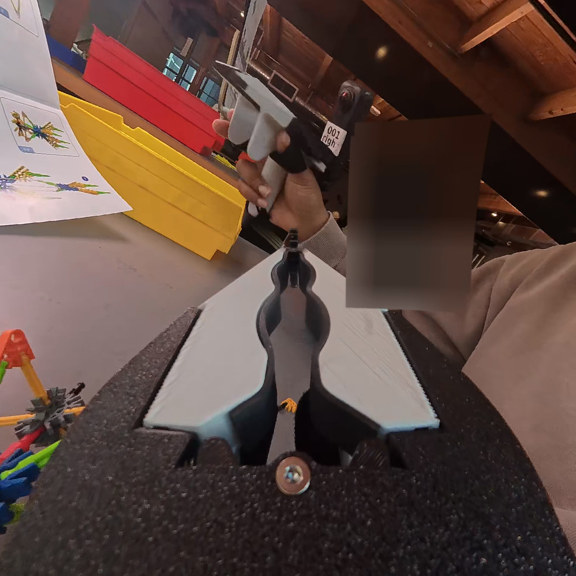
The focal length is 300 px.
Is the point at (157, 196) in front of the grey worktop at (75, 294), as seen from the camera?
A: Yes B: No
B
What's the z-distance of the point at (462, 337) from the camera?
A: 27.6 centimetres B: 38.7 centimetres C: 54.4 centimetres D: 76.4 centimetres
B
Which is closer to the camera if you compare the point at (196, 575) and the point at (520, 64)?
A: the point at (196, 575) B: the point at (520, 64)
A
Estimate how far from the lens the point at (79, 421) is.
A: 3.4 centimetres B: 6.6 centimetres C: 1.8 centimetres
B
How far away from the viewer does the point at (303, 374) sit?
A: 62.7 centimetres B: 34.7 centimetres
B
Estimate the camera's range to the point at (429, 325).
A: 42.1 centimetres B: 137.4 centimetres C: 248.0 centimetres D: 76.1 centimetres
A
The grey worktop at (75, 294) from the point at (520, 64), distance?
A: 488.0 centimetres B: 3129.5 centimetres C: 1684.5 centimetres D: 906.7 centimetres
A
